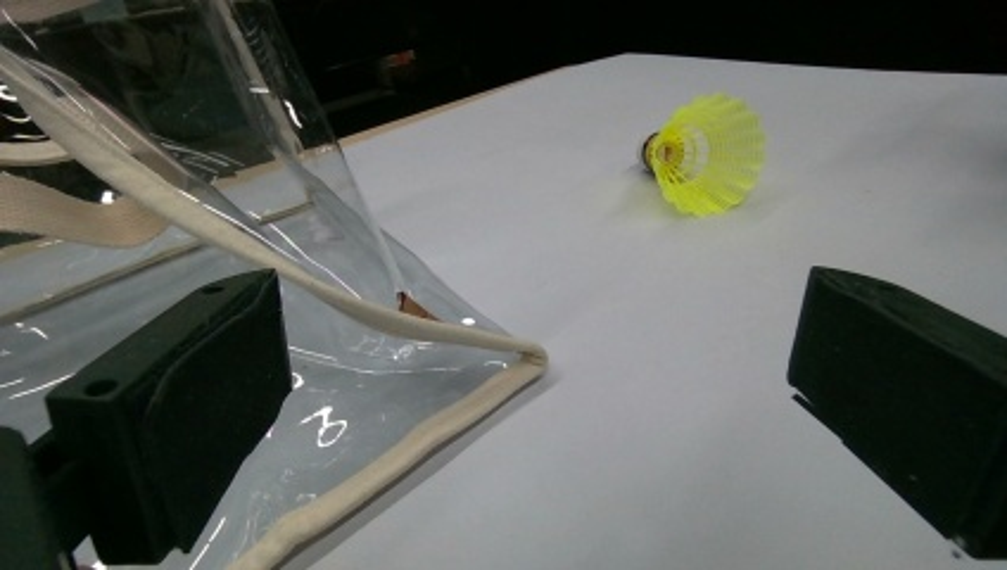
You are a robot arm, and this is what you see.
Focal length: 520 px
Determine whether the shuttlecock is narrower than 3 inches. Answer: yes
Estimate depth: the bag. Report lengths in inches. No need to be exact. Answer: about 11 inches
